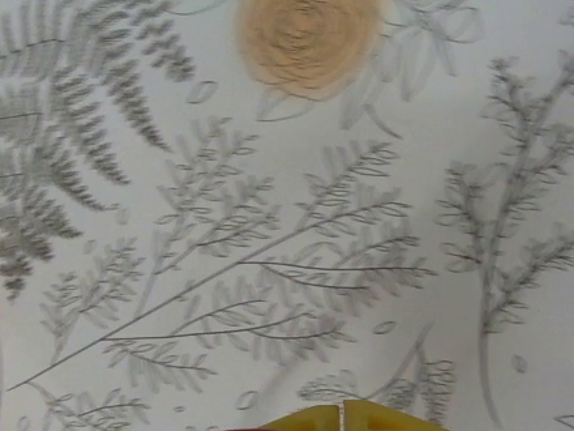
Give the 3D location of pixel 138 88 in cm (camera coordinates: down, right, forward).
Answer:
(-3.9, -4.5, 16.0)

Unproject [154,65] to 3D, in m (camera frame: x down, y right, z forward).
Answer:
(-0.045, -0.039, 0.158)

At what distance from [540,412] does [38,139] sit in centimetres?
17.2

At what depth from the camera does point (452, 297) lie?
0.12 metres

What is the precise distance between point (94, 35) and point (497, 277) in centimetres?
14.1

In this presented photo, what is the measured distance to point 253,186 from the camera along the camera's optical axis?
14.5 cm

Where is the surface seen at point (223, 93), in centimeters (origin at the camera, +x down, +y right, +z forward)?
(-3.5, -1.8, 14.8)

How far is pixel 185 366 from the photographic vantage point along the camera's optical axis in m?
0.15

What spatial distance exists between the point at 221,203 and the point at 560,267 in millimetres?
91

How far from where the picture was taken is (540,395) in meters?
0.11

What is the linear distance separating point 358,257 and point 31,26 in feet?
0.44

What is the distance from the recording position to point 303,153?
13.8 cm

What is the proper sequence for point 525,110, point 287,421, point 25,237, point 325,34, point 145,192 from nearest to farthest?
point 287,421, point 525,110, point 325,34, point 145,192, point 25,237

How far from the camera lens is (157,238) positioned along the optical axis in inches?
6.25

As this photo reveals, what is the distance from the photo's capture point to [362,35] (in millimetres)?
131

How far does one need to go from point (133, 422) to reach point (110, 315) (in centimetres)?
3.5

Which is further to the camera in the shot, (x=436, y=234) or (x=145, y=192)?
(x=145, y=192)

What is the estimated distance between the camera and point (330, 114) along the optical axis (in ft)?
0.44

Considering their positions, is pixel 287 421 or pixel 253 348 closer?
pixel 287 421

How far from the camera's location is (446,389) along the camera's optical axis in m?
0.12

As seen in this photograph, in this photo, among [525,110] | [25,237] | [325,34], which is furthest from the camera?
[25,237]

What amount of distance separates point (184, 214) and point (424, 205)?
0.07m

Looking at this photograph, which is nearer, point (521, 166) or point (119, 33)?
point (521, 166)
